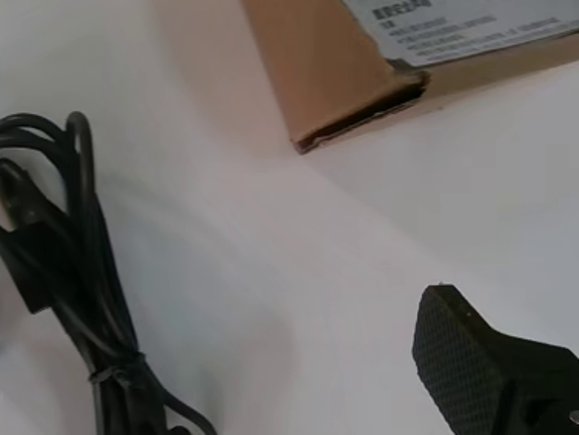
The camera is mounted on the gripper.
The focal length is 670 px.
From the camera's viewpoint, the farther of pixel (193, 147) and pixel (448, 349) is pixel (193, 147).
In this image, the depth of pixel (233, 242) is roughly 19.6 centimeters.
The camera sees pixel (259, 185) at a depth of 20.4 centimeters.
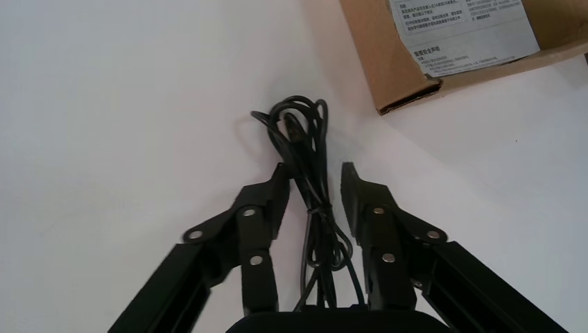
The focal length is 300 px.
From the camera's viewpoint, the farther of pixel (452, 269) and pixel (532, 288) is pixel (532, 288).
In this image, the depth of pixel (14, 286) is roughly 13.0 centimeters.
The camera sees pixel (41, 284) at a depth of 13.4 centimeters.
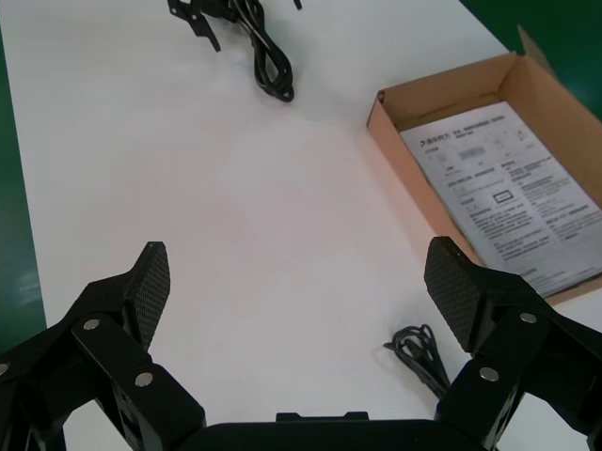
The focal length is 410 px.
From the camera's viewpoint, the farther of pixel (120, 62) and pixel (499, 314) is pixel (120, 62).
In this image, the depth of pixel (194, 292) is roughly 34.7 centimeters.
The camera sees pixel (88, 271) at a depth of 34.1 centimeters.
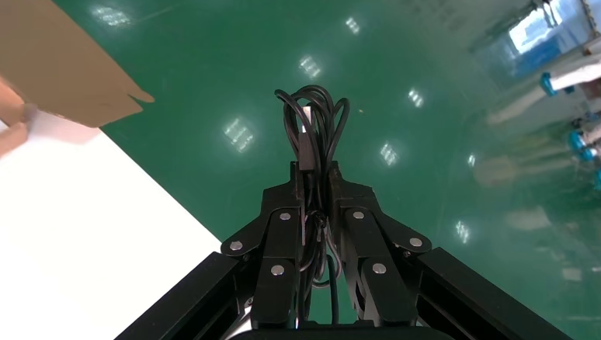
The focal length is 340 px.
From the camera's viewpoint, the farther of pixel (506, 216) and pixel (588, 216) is pixel (588, 216).
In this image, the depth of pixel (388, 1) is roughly 94.6 centimeters.
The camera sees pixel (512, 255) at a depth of 80.1 centimeters.
